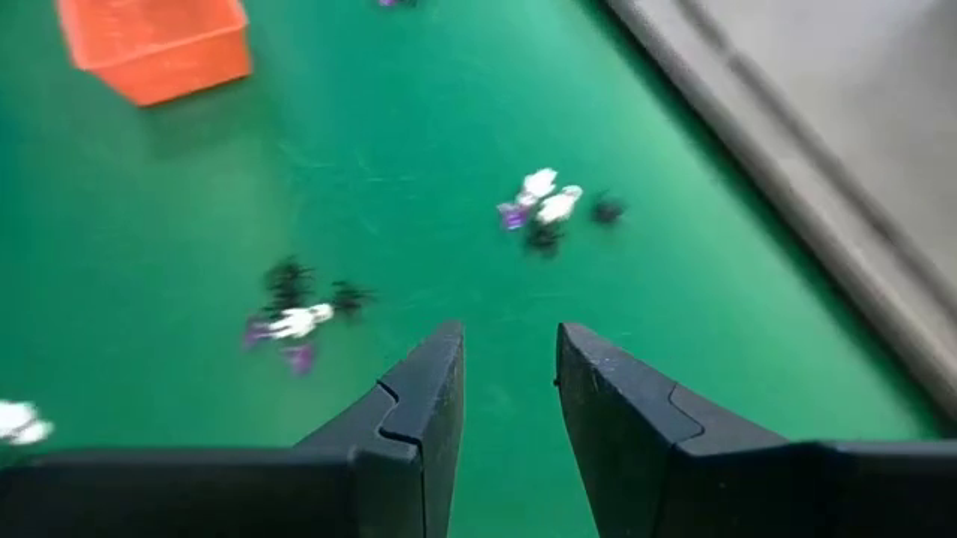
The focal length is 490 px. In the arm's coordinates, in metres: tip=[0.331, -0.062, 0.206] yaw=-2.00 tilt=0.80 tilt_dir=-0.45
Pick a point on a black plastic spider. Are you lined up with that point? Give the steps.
Black plastic spider: at (290, 275)
Where the gripper would land, going straight down: (482, 443)
Offset right in the image ≈ -0.132 m
Offset up in the image ≈ 0.107 m
Image right, in the arm's axes = (cos(yaw), sin(yaw)) = (cos(-2.00), sin(-2.00)) = (-0.416, -0.909)
Image up, in the arm's axes = (-sin(yaw), cos(yaw)) = (0.909, -0.416)
Move = offset right × image right + offset up × image up = -0.132 × (-0.416, -0.909) + 0.107 × (0.909, -0.416) = (0.152, 0.075) m
Goal = tip + move = (0.331, -0.062) + (0.152, 0.075) = (0.483, 0.013) m
Length of the move = √(0.152² + 0.075²) = 0.169 m
Lined up (within 0.02 m)? 0.169 ≥ 0.02, so no
